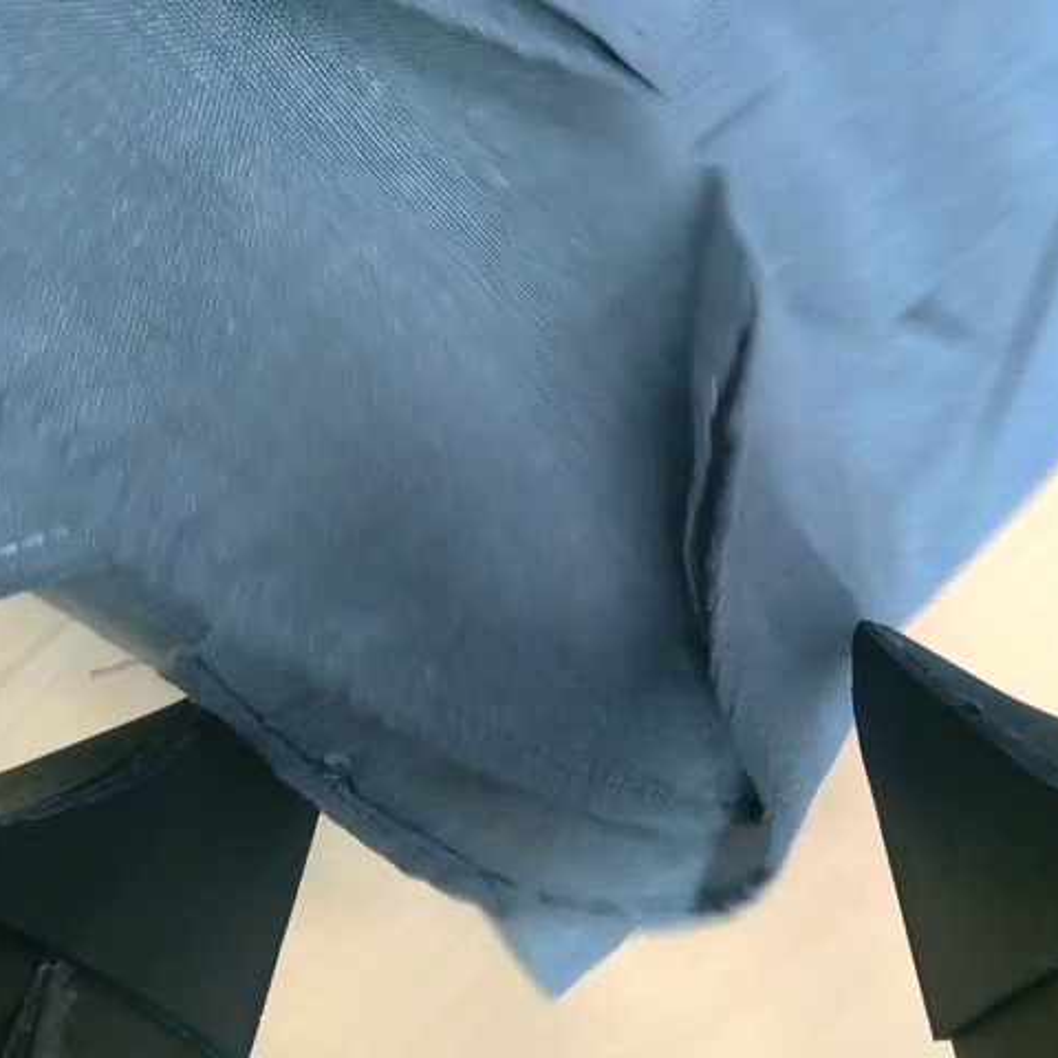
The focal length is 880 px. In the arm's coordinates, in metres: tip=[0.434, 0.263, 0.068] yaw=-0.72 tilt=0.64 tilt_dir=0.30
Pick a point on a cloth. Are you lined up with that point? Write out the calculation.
Cloth: at (488, 380)
Where the gripper would land if lowered straight down: (589, 637)
Gap right in the picture ≈ -0.012 m
Gap up in the picture ≈ 0.044 m
Picture right, in the arm's axes = (cos(yaw), sin(yaw)) = (cos(-0.72), sin(-0.72)) = (0.752, -0.659)
Picture up, in the arm's axes = (-sin(yaw), cos(yaw)) = (0.659, 0.752)
Move = gap right × picture right + gap up × picture up = -0.012 × (0.752, -0.659) + 0.044 × (0.659, 0.752) = (0.020, 0.041) m
Target = tip + move = (0.434, 0.263) + (0.020, 0.041) = (0.454, 0.304) m
Length of the move = √(0.020² + 0.041²) = 0.046 m
Lined up (within 0.02 m)? 0.046 ≥ 0.02, so no
